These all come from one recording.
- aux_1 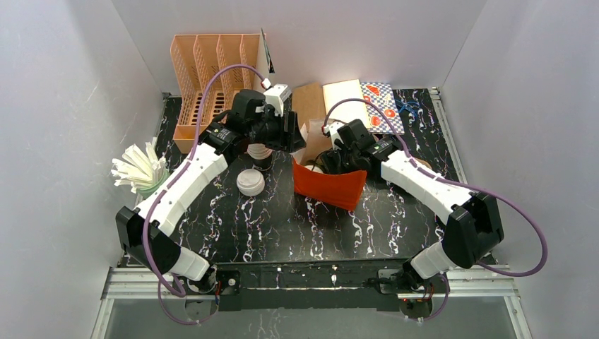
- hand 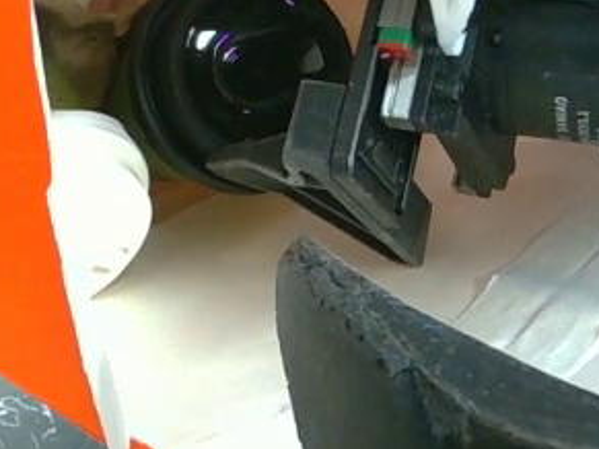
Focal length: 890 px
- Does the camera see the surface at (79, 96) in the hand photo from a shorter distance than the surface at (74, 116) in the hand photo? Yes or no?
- no
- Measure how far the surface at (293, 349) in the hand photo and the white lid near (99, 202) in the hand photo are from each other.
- Roughly 18 cm.
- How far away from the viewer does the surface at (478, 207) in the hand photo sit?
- It's roughly 30 cm from the lens.
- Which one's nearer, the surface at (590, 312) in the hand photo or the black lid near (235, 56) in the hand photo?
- The surface at (590, 312) in the hand photo.
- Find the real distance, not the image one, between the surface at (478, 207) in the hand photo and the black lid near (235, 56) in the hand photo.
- My estimate is 10 cm.
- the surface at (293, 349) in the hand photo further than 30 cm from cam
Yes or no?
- no
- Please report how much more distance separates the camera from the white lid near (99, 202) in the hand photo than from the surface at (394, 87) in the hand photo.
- Just about 9 cm.
